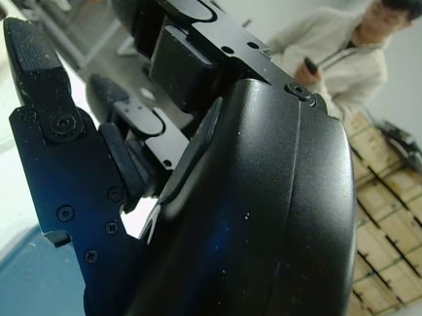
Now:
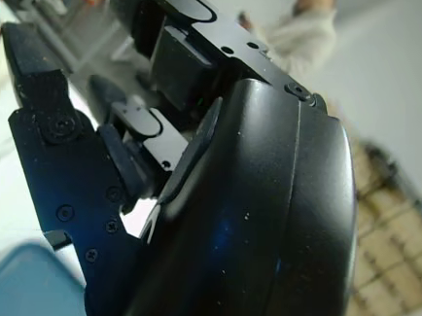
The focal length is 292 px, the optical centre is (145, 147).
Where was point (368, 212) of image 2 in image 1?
[388, 194]
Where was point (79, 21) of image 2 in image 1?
[83, 17]
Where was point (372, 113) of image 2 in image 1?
[389, 92]
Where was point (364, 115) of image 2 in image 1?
[380, 95]
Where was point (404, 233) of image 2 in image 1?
out of view
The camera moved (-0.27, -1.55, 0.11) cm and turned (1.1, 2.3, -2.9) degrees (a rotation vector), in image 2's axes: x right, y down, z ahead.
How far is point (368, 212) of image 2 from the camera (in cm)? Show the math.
In image 1: (388, 194)
Lens distortion: small
With the camera's turn undone = (388, 194) rotated by (-1.1, -2.3, 2.9) degrees = (367, 210)
Disparity in y = 210 - 212 = -2 px, too small to triangulate
Estimated depth: about 259.9 cm
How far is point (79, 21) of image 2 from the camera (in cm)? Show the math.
In image 1: (83, 17)
Lens distortion: small
With the camera's turn undone = (83, 17) rotated by (-1.1, -2.3, 2.9) degrees = (78, 19)
Disparity in y = 19 - 21 = -2 px, too small to triangulate
Estimated depth: about 284.3 cm
